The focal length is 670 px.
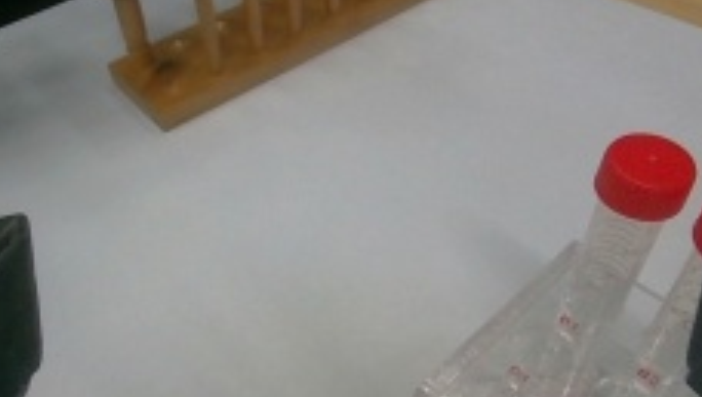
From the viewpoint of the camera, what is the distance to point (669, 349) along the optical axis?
0.184 m

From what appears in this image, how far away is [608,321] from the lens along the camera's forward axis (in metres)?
0.194

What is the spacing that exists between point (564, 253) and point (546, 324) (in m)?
0.027

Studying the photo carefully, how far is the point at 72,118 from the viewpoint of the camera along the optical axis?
0.389 meters

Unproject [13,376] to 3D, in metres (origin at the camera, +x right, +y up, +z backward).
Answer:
(-0.040, -0.021, -0.075)

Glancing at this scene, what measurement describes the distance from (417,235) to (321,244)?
45mm

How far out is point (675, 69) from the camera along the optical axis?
405mm

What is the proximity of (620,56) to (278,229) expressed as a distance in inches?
9.38

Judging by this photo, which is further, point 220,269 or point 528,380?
point 220,269

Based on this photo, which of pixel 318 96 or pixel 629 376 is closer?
pixel 629 376

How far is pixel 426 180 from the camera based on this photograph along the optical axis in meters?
0.345

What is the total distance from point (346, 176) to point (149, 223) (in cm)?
10.3

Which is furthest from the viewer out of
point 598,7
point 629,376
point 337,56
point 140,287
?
point 598,7

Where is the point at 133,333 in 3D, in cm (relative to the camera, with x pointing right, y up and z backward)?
(-9.4, -5.8, -28.1)

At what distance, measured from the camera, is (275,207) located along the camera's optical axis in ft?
1.094

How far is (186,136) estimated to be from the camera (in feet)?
1.226

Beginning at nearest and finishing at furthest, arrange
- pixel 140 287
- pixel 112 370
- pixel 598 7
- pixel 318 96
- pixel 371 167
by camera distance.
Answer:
pixel 112 370
pixel 140 287
pixel 371 167
pixel 318 96
pixel 598 7

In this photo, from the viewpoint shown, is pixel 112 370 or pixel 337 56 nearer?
pixel 112 370

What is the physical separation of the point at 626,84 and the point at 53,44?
0.369m

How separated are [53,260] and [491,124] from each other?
0.239m

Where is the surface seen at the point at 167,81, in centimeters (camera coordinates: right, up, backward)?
(-10.8, 6.9, -38.8)

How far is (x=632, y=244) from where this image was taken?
176 millimetres

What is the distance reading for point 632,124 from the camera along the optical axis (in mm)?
371
